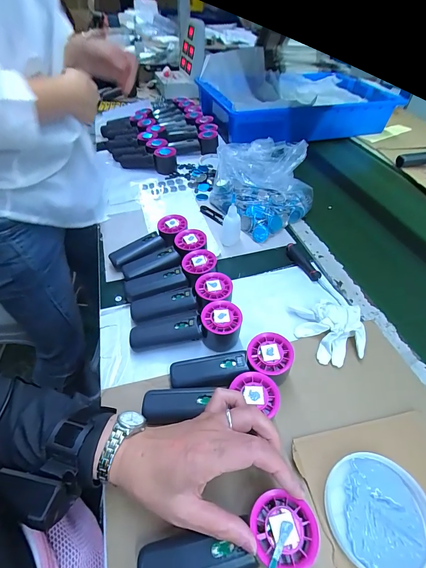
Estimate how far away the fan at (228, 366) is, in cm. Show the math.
Opposite edges: (171, 365), (294, 360)
Real span: about 15.8 cm
Span in the image = sqrt((294 - 171)^2 + (365 - 360)^2) = 123 px
Focal length: about 290 px
Depth = focal length * real span / span in the image = 290 * 15.8 / 123 = 37.3 cm
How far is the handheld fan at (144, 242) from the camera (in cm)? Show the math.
Opposite edges: (113, 267), (185, 218)
Real span: about 16.3 cm
Span in the image = sqrt((185 - 113)^2 + (267 - 218)^2) = 87 px
Depth = focal length * real span / span in the image = 290 * 16.3 / 87 = 54.3 cm
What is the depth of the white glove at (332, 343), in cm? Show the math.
Opposite edges: (294, 334), (366, 334)
Real span: about 10.7 cm
Span in the image = 366 - 294 = 72 px
Depth = focal length * real span / span in the image = 290 * 10.7 / 72 = 43.1 cm
